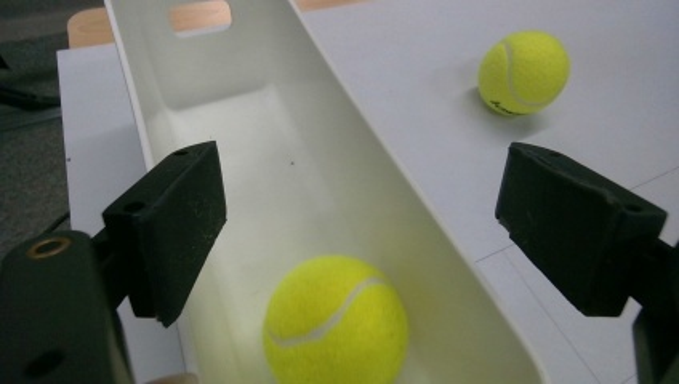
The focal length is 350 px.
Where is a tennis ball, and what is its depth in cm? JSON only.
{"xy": [524, 68], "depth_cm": 26.0}
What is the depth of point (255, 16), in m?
0.243
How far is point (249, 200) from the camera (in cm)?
23.4
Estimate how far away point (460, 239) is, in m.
0.235
